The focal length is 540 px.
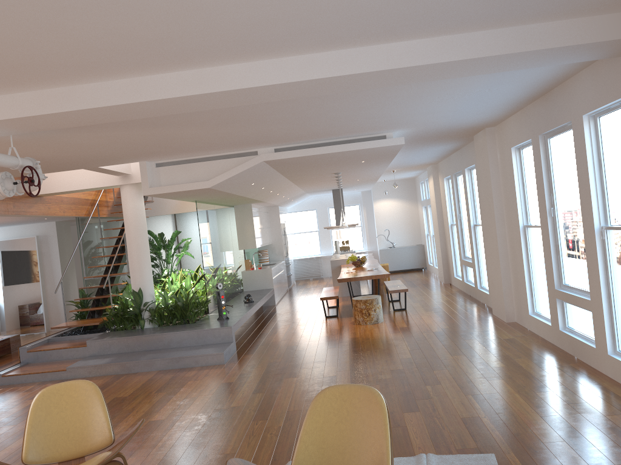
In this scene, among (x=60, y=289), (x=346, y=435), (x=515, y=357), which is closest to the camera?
(x=346, y=435)

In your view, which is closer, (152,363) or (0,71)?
(0,71)

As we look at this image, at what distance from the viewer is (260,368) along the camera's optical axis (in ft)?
21.1

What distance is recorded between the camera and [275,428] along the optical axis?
14.6ft

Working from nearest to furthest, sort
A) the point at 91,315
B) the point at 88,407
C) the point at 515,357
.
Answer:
the point at 88,407 → the point at 515,357 → the point at 91,315

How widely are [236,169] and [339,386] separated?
4397 mm

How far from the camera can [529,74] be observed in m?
4.59

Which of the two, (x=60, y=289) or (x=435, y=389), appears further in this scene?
(x=60, y=289)

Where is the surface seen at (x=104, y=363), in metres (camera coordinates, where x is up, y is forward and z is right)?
(-1.71, 6.99, -2.68)

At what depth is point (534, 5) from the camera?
3.22 meters

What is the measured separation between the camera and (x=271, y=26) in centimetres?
310

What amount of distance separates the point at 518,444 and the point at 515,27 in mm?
2804

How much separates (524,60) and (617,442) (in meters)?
2.65

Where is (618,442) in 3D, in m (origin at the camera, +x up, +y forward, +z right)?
(-1.37, 3.50, 2.00)

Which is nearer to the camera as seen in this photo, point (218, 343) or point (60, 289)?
point (218, 343)

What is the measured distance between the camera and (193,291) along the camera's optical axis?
873cm

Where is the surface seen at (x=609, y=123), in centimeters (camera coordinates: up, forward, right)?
(92, 452, 251)

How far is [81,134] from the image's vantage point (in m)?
4.97

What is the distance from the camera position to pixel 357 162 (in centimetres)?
827

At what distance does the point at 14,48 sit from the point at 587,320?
5.29m

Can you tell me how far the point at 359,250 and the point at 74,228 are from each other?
27.0ft

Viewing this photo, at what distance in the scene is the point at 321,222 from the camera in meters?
16.8

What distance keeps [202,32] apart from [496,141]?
5.36m
